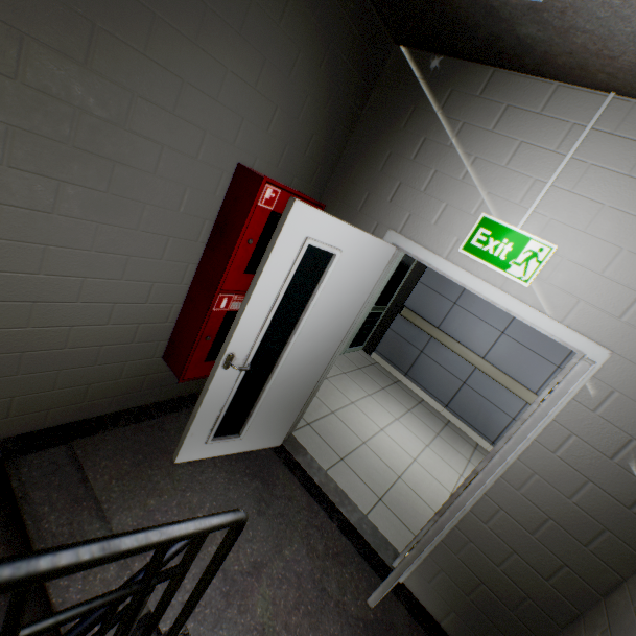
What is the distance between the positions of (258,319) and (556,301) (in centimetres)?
180

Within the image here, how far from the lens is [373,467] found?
3.53m

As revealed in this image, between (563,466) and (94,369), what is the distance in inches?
119

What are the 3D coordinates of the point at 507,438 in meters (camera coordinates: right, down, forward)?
(1.22, 0.77, 2.17)

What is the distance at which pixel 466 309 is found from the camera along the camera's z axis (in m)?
5.27

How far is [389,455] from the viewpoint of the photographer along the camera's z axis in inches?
151

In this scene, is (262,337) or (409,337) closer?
(262,337)

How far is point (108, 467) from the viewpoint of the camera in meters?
2.25

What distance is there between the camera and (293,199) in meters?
1.82

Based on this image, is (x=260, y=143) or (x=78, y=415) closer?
(x=260, y=143)

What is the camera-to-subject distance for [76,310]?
6.43 ft

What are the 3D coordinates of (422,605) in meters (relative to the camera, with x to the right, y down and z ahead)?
(0.76, 2.09, 2.47)

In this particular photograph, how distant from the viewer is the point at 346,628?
210 centimetres

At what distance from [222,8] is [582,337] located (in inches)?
101

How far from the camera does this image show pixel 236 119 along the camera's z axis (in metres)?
1.96

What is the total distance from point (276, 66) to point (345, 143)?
35.5 inches

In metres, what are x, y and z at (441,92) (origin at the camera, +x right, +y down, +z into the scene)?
(0.86, -1.58, 2.31)

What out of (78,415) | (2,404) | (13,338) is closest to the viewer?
(13,338)

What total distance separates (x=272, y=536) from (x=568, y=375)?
2.13 metres

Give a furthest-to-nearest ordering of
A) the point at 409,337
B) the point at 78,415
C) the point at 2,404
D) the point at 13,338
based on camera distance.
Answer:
the point at 409,337 > the point at 78,415 > the point at 2,404 > the point at 13,338

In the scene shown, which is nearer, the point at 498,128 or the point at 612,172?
the point at 612,172

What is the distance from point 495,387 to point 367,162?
13.3 feet

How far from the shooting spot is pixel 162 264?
2.18m
